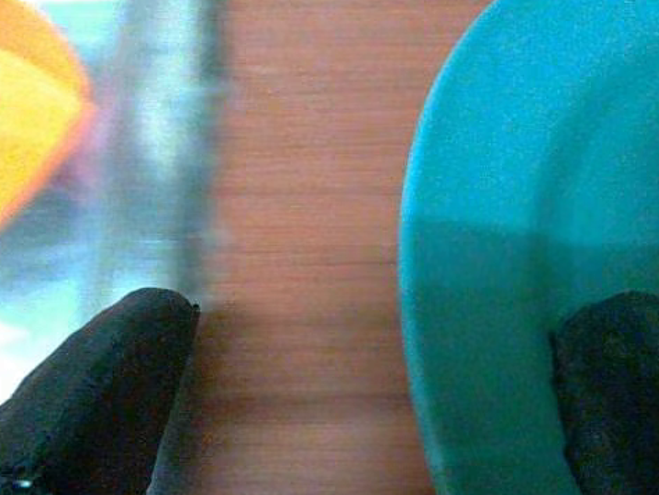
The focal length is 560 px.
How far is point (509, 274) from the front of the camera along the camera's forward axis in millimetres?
95

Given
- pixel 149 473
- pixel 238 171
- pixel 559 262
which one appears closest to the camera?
pixel 149 473

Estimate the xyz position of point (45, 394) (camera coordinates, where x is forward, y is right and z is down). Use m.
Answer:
(0.065, -0.033, 0.017)

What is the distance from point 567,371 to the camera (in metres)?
0.087

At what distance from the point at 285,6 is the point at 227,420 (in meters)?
0.103

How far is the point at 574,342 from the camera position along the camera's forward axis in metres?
0.087

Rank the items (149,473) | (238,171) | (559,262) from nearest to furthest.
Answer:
1. (149,473)
2. (559,262)
3. (238,171)

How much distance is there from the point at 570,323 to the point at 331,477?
0.050 meters

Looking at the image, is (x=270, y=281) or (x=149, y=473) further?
(x=270, y=281)

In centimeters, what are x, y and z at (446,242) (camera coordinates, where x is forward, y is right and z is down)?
(9.5, 2.0, -0.1)

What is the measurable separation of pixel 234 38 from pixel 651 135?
9.9 cm

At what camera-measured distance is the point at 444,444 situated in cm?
7.9

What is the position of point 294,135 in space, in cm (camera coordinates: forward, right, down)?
(12.6, -0.8, -2.5)

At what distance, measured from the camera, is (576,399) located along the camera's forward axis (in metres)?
0.084

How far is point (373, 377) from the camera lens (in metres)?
0.107

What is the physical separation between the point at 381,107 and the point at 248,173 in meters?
0.034

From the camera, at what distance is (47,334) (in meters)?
0.106

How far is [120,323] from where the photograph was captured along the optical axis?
0.081m

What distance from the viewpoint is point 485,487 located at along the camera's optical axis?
76 mm

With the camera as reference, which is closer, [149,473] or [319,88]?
[149,473]

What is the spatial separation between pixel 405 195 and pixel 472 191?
0.012 m

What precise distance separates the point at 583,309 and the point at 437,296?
0.024 metres
